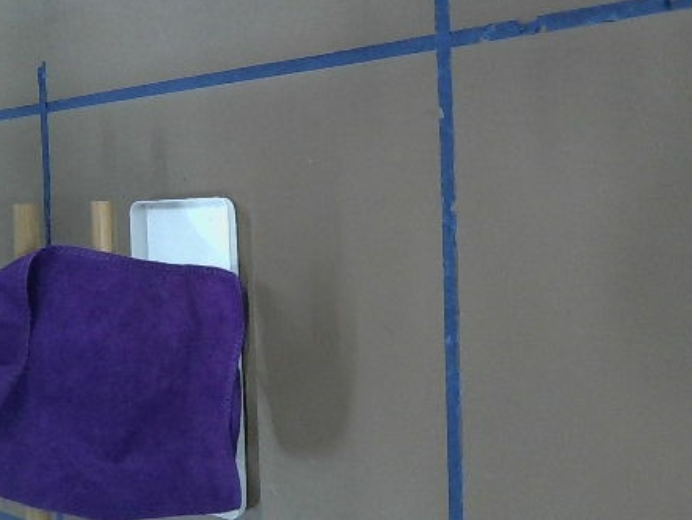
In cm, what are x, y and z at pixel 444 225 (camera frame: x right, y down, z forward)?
(6.2, -2.2, 45.7)

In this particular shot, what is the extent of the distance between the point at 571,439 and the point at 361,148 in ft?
0.728

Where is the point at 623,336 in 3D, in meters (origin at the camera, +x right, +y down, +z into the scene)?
(0.153, 0.042, 0.405)

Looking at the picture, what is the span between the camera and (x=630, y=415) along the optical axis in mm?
408

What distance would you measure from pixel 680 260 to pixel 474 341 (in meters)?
0.128

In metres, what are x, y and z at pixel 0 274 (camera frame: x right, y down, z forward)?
(-0.212, 0.009, 0.444)

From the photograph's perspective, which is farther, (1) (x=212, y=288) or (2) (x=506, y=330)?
(1) (x=212, y=288)

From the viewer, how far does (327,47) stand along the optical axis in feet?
1.617

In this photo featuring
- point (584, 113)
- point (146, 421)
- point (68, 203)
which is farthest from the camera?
point (68, 203)

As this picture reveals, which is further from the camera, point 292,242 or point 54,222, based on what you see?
point 54,222

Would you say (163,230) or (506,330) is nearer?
(506,330)

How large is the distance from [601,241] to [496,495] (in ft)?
0.556

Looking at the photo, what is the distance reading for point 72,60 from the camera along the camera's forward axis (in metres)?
0.636

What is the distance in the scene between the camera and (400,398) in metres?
0.486

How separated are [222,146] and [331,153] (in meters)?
0.101

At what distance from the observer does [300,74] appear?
1.661ft

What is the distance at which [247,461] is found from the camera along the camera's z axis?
563 millimetres

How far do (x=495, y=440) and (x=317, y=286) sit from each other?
157mm

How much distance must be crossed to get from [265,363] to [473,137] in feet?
0.753

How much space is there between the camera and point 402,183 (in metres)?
0.471

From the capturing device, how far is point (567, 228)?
0.416 meters

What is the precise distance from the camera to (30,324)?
450mm

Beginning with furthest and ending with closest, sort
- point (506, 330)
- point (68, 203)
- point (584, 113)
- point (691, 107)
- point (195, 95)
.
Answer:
point (68, 203)
point (195, 95)
point (506, 330)
point (584, 113)
point (691, 107)
